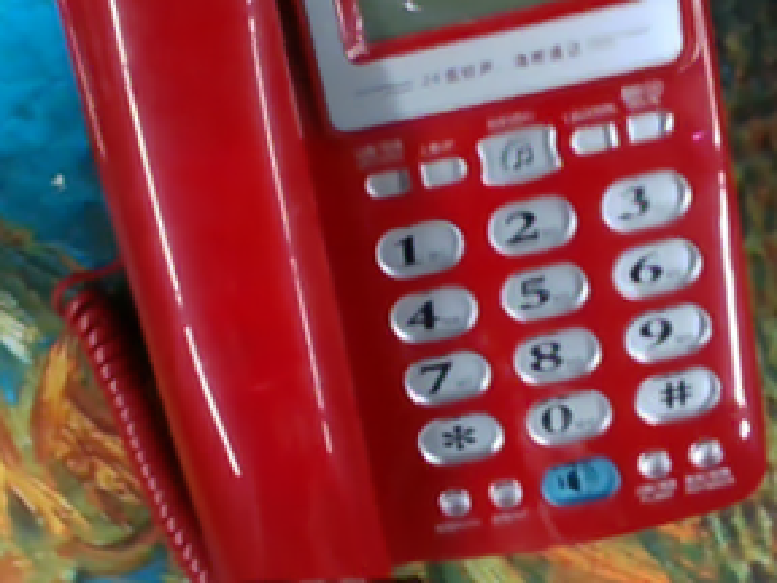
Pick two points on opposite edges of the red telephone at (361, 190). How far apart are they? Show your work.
True size ≈ 16.1 cm
Opposite edges: (114, 227), (725, 136)
Apparent size = √((725 − 114)² + (227 − 136)²) = 618 px
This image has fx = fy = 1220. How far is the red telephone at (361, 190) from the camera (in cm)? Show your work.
Distance from the camera = focal length × true size / apparent size = 1220 × 16.1 / 618 = 31.8 cm
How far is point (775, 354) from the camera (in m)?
0.364
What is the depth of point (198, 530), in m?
0.362
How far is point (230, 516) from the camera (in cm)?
32.3
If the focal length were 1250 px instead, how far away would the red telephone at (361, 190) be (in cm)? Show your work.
Distance from the camera = focal length × true size / apparent size = 1250 × 16.1 / 618 = 32.6 cm
